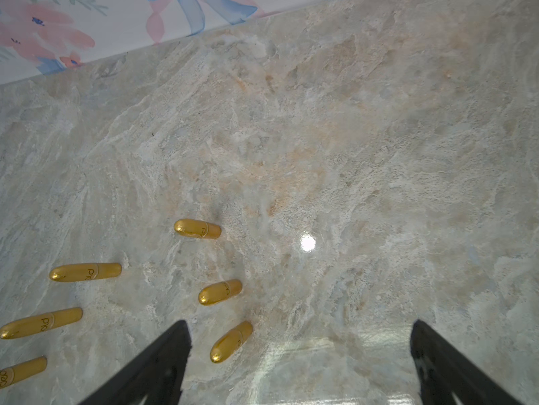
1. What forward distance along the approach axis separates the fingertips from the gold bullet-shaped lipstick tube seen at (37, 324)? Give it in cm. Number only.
11.1
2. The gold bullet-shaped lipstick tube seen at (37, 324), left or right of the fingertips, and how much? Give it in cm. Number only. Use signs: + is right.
-31.1
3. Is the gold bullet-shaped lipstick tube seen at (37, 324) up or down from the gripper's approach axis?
down
